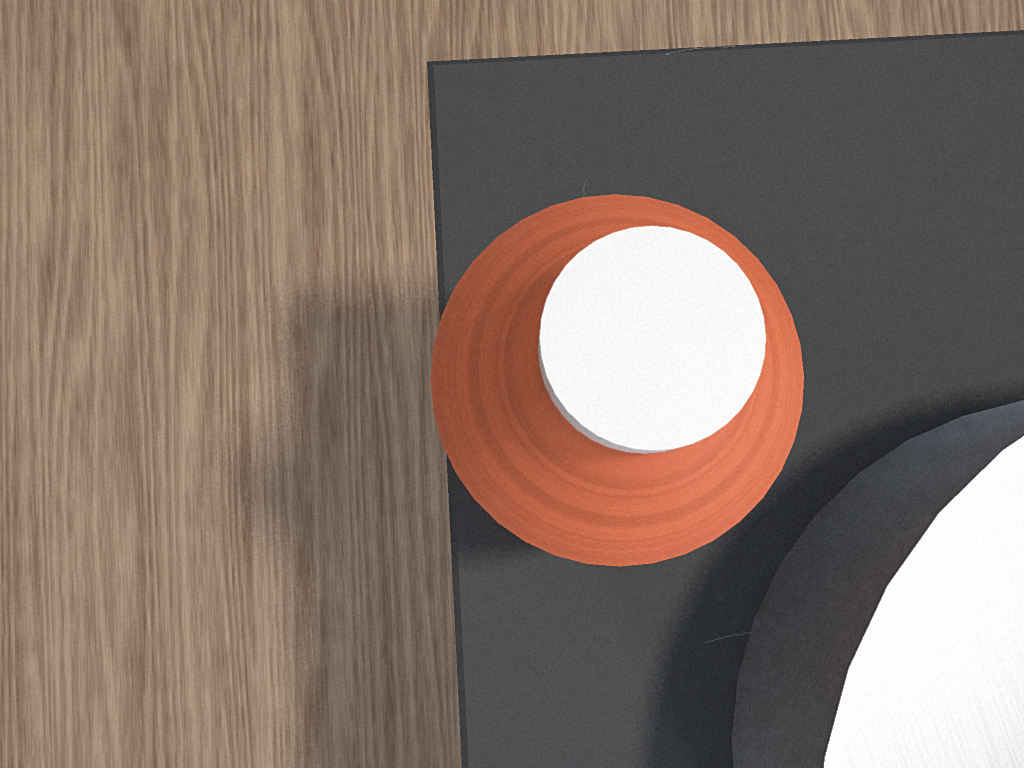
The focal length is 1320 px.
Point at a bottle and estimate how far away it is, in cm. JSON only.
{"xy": [620, 377], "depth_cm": 17.5}
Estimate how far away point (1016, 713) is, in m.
0.360
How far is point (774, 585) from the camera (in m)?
0.361
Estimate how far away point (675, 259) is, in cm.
17.6
